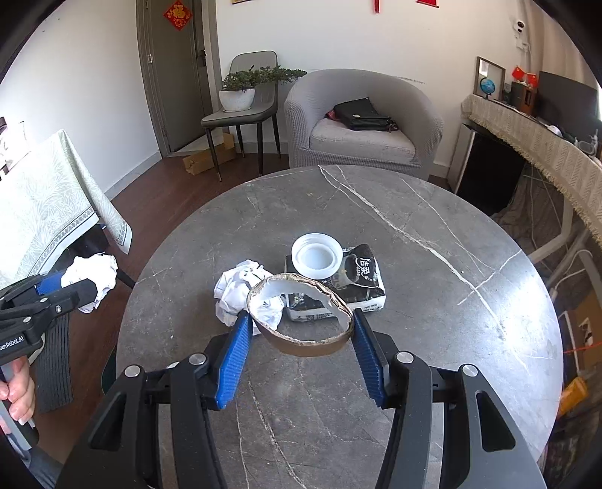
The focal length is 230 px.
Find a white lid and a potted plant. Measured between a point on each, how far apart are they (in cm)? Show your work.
White lid: at (317, 256), depth ~ 18.6 cm
Potted plant: at (240, 94), depth ~ 106.0 cm
Difference across the image ~ 97.8 cm
Depth difference = 106.0 - 18.6 = 87.4 cm
Total distance = sqrt(difference across the image**2 + depth difference**2) = sqrt(97.8**2 + 87.4**2) = 131.2 cm
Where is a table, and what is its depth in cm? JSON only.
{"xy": [414, 301], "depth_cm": 17.9}
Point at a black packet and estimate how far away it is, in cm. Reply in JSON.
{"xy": [358, 278], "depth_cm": 16.9}
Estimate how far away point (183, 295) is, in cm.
18.9
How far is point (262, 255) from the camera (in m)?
0.221
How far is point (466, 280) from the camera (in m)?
0.189
